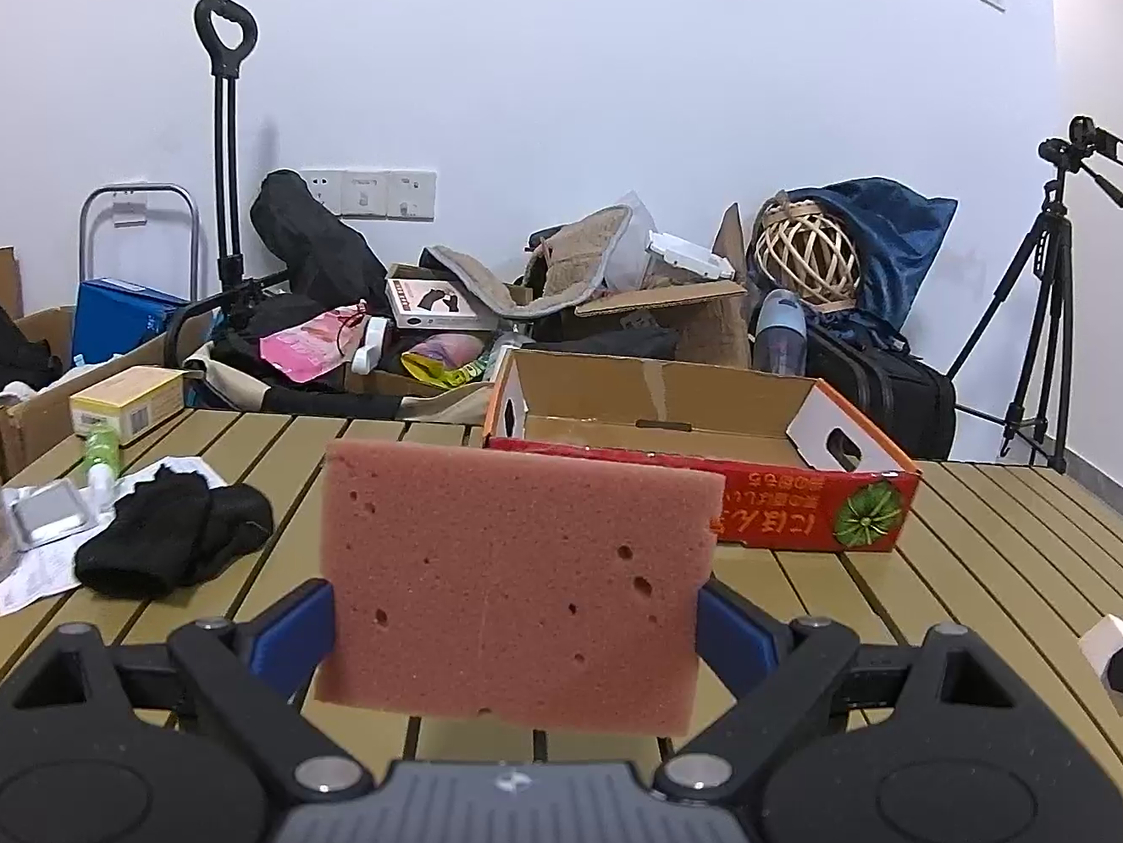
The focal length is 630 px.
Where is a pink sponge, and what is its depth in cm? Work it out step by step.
Pixel: (522, 583)
Edge pixels: (321, 570), (695, 608)
Size in the image = sqrt((695 - 321)^2 + (608 - 570)^2) = 376 px
Real size ≈ 9.1 cm
Distance = focal length * real size / size in the image = 630 * 9.1 / 376 = 15.2 cm
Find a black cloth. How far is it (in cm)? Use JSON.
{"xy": [179, 536], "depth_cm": 34.7}
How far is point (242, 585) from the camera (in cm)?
36.4
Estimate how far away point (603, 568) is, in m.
0.14
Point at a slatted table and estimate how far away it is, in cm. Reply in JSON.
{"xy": [987, 587], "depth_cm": 38.9}
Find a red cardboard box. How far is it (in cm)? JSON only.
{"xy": [699, 426], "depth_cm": 64.6}
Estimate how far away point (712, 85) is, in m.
1.00
